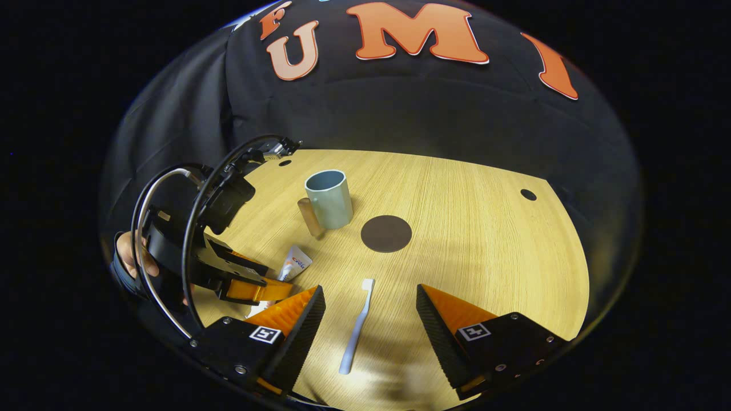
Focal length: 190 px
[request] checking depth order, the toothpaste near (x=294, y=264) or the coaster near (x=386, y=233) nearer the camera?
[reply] The toothpaste
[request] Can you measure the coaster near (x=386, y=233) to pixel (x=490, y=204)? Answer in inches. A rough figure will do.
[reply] 9 in
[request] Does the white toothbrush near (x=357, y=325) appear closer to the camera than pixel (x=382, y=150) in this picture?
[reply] Yes
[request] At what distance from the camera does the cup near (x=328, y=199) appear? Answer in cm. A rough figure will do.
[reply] 27 cm
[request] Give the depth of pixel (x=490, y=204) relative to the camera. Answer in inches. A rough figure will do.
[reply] 13 in
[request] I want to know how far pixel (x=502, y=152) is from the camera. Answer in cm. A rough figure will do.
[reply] 40 cm
